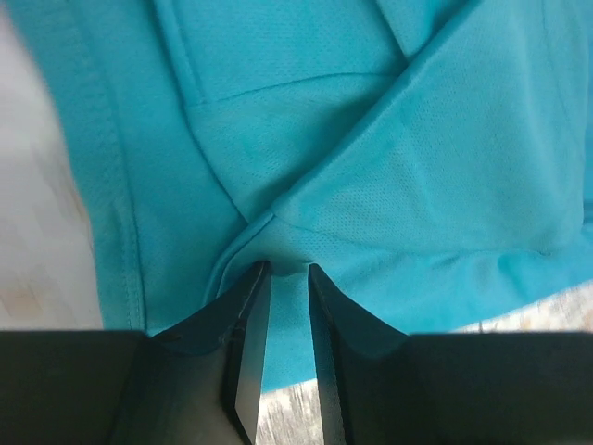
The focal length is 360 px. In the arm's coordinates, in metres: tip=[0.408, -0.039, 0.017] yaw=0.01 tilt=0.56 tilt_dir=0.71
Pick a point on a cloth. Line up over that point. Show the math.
Cloth: pixel (394, 144)
Going straight down, the gripper lands at: (285, 269)
Gap right in the picture ≈ 0.034 m
Gap up in the picture ≈ 0.053 m
Picture right, in the arm's axes = (cos(yaw), sin(yaw)) = (cos(0.01), sin(0.01)) = (1.000, 0.010)
Picture up, in the arm's axes = (-sin(yaw), cos(yaw)) = (-0.010, 1.000)
Move = gap right · picture right + gap up · picture up = 0.034 · (1.000, 0.010) + 0.053 · (-0.010, 1.000) = (0.033, 0.053) m
Target = tip + move = (0.408, -0.039) + (0.033, 0.053) = (0.441, 0.014) m
Distance to move = √(0.033² + 0.053²) = 0.062 m
Already lined up (within 0.02 m)? 0.062 ≥ 0.02, so no
